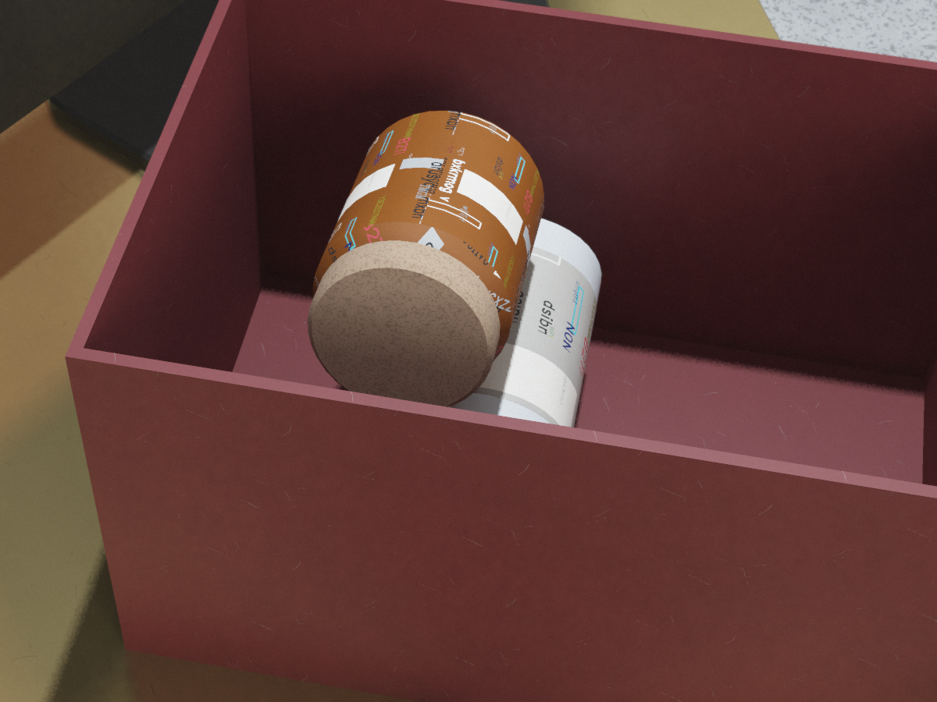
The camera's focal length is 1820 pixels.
1. What's nearer the camera in this picture, the point at <721, 277> or the jar at pixel <427, 260>?
jar at pixel <427, 260>
2. How far into the scene is the point at <142, 150>, counting from the camera, in millimeters? Digits only.
851
3. How far from the camera would you say the point at <334, 306> is, in millimeters? Digits only.
608
